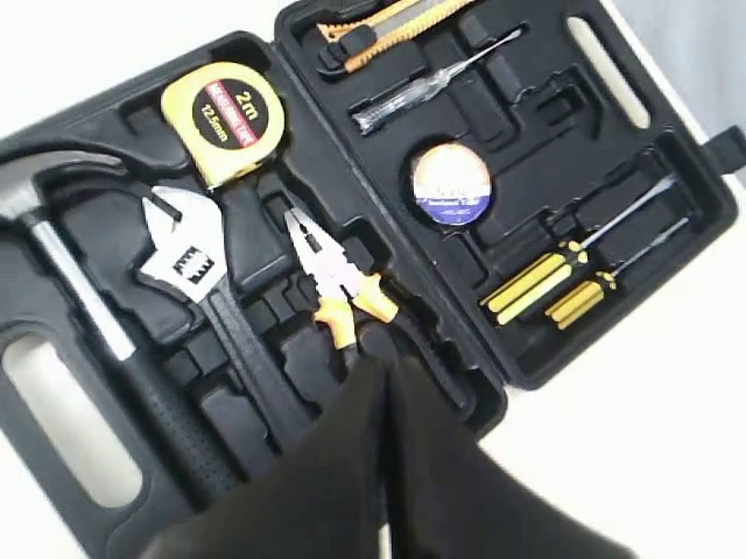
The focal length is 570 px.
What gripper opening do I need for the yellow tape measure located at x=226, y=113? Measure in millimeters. 57 mm
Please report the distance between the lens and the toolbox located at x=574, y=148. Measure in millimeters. 381 mm
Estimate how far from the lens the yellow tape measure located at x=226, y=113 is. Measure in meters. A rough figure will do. 0.32 m
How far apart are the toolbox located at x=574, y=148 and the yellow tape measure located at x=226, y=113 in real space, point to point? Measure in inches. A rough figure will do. 9 in
